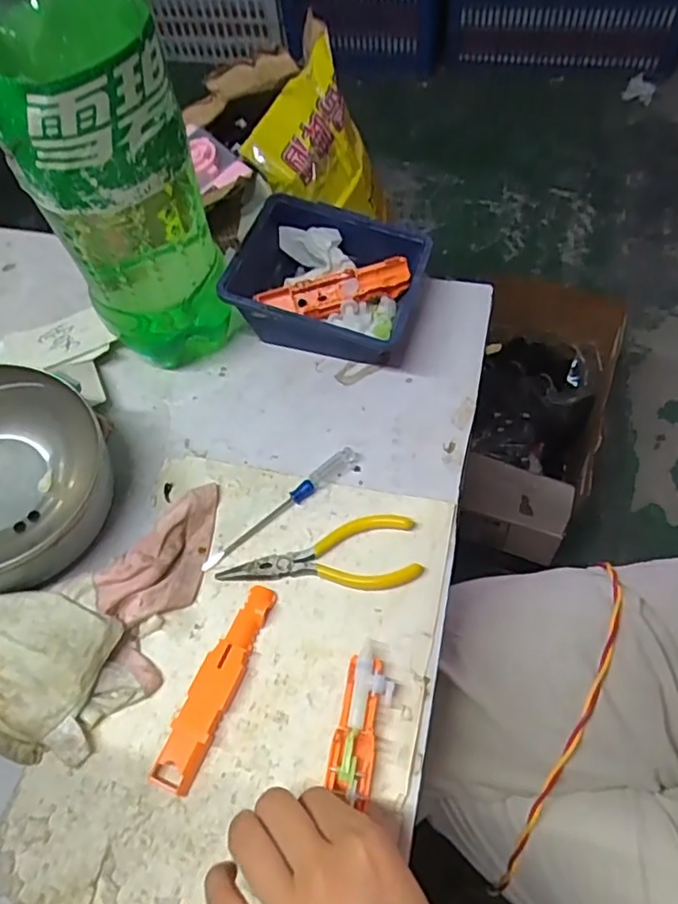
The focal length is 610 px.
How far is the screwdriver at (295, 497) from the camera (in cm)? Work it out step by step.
Opposite edges: (202, 567), (360, 455)
Actual size parallel to the image plane ≈ 13.3 cm
Size in pixels = √((360 − 202)² + (567 − 455)²) = 194 px
Distance from the camera = focal length × actual size / size in pixels = 610 × 13.3 / 194 = 41.8 cm
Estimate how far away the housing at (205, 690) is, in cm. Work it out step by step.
Opposite edges: (263, 586), (165, 789)
Actual size parallel to the image plane ≈ 13.1 cm
Size in pixels = √((263 − 165)² + (789 − 586)²) = 225 px
Distance from the camera = focal length × actual size / size in pixels = 610 × 13.1 / 225 = 35.5 cm
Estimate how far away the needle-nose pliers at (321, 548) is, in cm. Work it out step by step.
Opposite edges: (216, 578), (423, 566)
Actual size parallel to the image plane ≈ 13.4 cm
Size in pixels = √((423 − 216)² + (578 − 566)²) = 207 px
Distance from the camera = focal length × actual size / size in pixels = 610 × 13.4 / 207 = 39.5 cm
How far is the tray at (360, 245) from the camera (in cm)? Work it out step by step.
Opposite edges: (230, 261), (417, 308)
Actual size parallel to the image plane ≈ 15.5 cm
Size in pixels = √((417 − 230)² + (308 − 261)²) = 193 px
Distance from the camera = focal length × actual size / size in pixels = 610 × 15.5 / 193 = 49.0 cm
